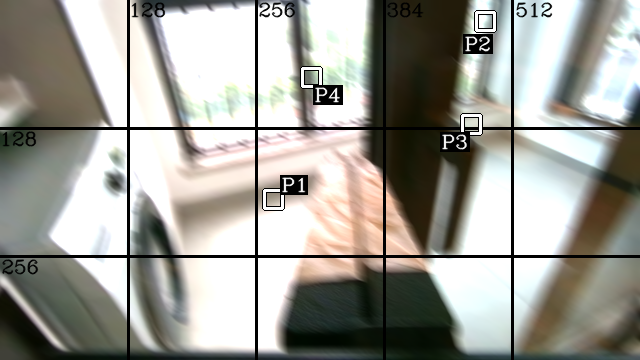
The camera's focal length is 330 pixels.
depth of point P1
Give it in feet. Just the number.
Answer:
6.8
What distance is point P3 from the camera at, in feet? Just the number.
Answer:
9.1
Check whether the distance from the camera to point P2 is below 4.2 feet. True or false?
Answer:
False
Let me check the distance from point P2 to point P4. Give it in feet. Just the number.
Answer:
5.2
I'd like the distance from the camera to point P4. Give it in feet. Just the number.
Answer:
7.1
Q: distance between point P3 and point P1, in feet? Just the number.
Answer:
6.0
